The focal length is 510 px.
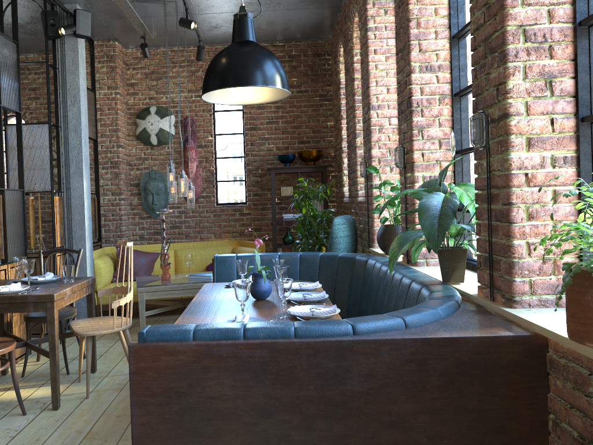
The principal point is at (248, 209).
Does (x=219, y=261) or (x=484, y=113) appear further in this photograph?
(x=219, y=261)

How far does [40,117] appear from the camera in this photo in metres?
6.75

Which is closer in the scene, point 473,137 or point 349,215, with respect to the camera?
point 473,137

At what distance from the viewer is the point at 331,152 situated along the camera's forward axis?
6.61m

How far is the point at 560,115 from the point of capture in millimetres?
1858

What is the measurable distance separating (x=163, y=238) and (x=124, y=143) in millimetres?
1975

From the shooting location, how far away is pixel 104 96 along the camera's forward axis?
636 centimetres

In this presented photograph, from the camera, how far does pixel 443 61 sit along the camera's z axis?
3062 mm

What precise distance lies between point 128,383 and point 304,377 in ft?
7.52

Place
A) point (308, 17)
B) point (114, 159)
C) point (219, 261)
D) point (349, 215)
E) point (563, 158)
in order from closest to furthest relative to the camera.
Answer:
point (563, 158) → point (219, 261) → point (349, 215) → point (308, 17) → point (114, 159)

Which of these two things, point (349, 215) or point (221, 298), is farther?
point (349, 215)

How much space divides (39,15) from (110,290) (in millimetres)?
3367

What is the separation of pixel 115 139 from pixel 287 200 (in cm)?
231

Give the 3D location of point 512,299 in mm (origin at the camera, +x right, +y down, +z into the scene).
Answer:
(968, 331, 1869)

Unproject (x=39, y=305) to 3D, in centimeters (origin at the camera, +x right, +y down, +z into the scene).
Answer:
(-128, 59, 315)

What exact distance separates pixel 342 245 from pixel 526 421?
2.72 metres

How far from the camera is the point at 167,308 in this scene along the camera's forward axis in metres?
4.96

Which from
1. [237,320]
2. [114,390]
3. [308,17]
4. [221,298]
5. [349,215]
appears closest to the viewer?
[237,320]

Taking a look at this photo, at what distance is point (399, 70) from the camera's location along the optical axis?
130 inches

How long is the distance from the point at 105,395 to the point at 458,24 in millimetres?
3218

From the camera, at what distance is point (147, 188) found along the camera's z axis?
260 inches

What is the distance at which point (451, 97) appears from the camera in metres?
3.05

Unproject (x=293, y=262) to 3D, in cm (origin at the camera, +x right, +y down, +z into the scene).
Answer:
(37, 42, 408)
